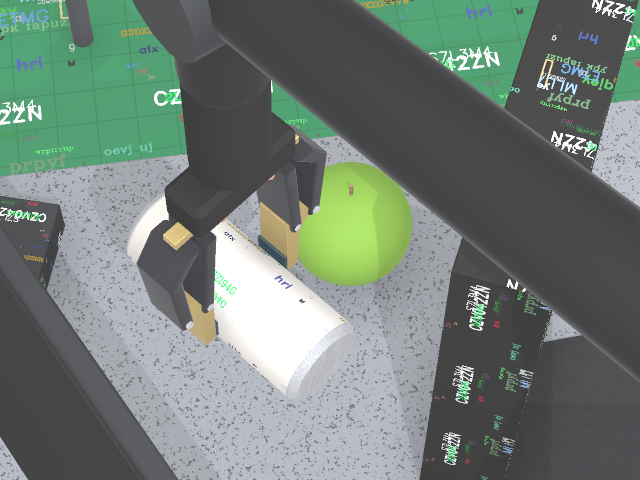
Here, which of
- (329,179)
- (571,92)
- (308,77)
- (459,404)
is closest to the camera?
(308,77)

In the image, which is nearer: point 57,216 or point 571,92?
point 571,92

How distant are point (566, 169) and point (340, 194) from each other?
0.536 meters

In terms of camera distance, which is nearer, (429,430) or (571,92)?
(571,92)

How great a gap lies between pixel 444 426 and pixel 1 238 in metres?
0.481

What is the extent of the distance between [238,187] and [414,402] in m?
0.335

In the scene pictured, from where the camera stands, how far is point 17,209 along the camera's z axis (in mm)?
1113

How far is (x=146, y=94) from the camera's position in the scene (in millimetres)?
2189

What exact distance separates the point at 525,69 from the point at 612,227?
0.365 metres

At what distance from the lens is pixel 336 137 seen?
3.869 ft

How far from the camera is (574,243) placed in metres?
0.513

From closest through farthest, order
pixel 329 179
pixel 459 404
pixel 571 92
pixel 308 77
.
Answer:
1. pixel 308 77
2. pixel 571 92
3. pixel 459 404
4. pixel 329 179

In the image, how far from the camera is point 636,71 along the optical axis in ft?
7.256

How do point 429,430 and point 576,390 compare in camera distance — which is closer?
point 429,430

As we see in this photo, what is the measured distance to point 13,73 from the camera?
2.205m

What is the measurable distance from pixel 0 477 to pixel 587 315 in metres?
0.624

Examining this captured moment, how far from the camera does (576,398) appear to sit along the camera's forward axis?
1075 mm

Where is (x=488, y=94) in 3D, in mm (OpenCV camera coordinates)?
(224, -194, 2192)

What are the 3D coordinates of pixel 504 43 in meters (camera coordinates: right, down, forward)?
(0.250, -0.267, 2.234)

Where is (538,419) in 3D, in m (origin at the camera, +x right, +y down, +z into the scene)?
(0.142, 0.116, 1.068)

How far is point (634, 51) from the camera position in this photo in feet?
7.310

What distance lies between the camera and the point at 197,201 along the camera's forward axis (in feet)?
2.584

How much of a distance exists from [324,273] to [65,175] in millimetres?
211
